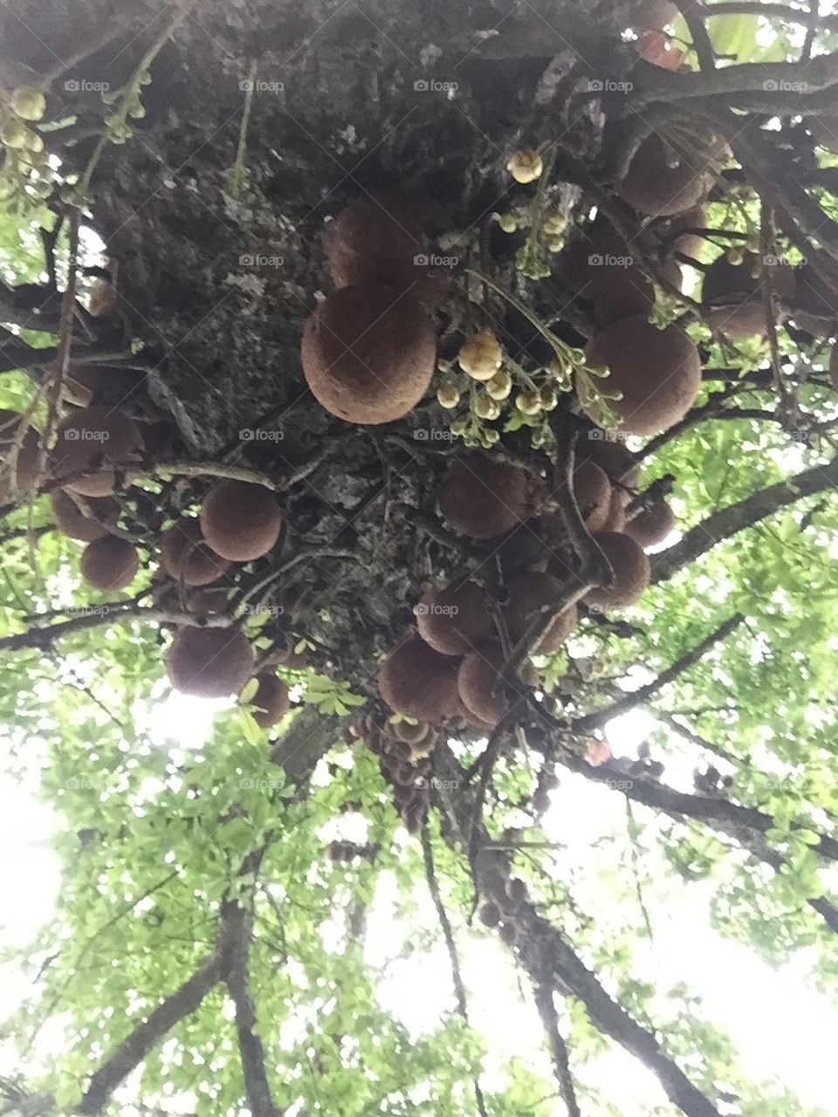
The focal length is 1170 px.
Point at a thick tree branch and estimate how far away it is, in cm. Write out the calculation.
Location: (656, 682)
Edges: (575, 732), (743, 620)
Apparent span = sqrt((743 - 575)^2 + (732 - 620)^2) = 202 px
Actual span: about 40.4 cm
Depth = focal length * actual span / apparent span = 1170 * 40.4 / 202 = 234.0 cm
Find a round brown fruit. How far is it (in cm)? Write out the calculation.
Location: (369, 353)
Edges: (361, 422), (377, 284)
Apparent span = sqrt((377 - 361)^2 + (422 - 284)^2) = 139 px
Actual span: about 19.0 cm
Depth = focal length * actual span / apparent span = 1170 * 19.0 / 139 = 159.9 cm
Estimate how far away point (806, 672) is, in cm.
283.5
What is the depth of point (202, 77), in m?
1.743
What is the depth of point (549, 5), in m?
1.597
